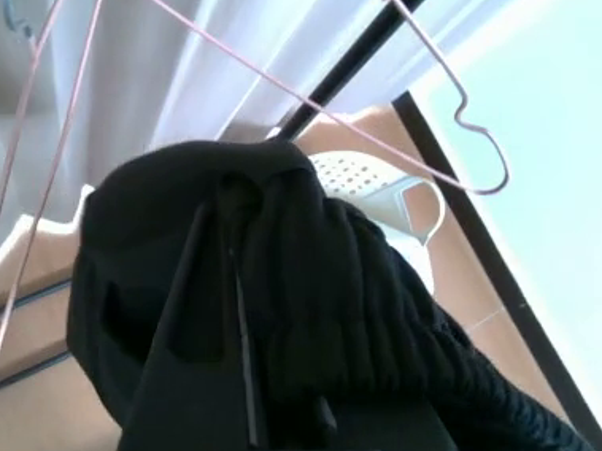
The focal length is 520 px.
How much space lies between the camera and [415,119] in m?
1.850

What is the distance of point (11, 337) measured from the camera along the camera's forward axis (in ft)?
3.787

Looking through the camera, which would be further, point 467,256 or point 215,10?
point 467,256

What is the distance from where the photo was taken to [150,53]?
0.789 m

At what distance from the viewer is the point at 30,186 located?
1061 millimetres

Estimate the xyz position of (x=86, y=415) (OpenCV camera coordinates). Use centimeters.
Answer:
(-51.0, 45.5, 117.9)

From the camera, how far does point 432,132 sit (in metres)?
1.809

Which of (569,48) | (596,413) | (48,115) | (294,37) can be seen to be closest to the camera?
(48,115)

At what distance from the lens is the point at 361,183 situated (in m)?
1.434

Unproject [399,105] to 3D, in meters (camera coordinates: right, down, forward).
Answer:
(0.330, -0.416, 1.881)

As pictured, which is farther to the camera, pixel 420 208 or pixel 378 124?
pixel 378 124

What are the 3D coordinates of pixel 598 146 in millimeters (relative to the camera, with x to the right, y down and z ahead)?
(725, -196, 1424)

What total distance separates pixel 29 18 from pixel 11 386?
0.900 m

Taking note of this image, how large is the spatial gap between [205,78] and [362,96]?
72.9 cm

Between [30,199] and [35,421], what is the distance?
1.708 ft

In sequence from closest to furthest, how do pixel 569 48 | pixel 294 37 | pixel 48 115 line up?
pixel 48 115, pixel 294 37, pixel 569 48

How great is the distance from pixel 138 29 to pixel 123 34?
2.5 cm

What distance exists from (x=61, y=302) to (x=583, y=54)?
55.39 inches

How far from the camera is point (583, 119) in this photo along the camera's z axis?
1426 mm

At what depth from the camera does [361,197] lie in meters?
1.489

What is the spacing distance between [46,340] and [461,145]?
1.355 meters

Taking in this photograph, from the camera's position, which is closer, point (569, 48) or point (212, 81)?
point (212, 81)

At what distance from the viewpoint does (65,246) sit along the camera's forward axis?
4.197ft
